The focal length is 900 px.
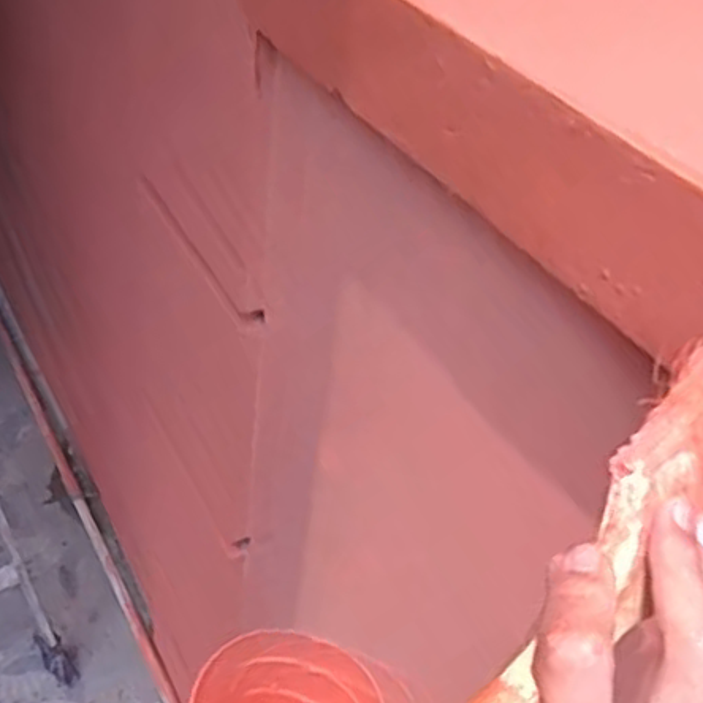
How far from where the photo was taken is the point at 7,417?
6.121ft

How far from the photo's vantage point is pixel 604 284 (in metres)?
0.406

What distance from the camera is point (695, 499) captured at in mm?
315

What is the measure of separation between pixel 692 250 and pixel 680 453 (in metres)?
0.092

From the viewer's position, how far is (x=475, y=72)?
442 mm

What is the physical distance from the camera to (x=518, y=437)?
0.605m

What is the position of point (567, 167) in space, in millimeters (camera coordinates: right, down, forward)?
(88, -77, 404)

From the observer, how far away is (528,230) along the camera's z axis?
437 millimetres

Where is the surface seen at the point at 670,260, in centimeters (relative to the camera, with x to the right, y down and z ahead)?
(11.9, -3.4, 37.1)

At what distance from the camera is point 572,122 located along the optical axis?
39.6 centimetres

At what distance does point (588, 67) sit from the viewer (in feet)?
1.539

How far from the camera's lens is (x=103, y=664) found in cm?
152.7

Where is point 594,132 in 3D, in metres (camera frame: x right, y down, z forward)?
(0.095, -0.088, 0.388)
